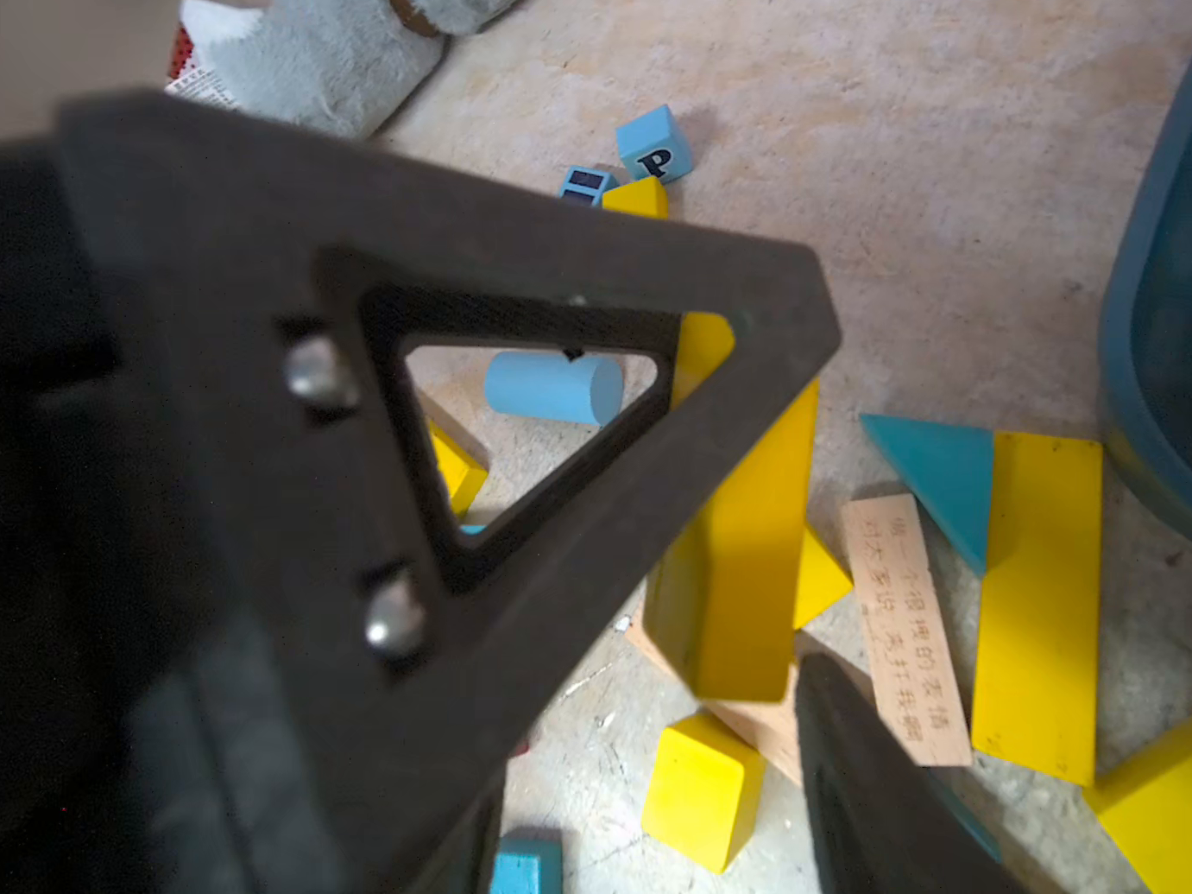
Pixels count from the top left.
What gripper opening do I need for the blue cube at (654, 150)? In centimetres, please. 3.0
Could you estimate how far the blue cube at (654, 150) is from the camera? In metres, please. 0.278
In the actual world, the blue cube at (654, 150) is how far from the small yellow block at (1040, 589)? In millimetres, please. 223
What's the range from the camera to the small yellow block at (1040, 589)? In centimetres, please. 17.4
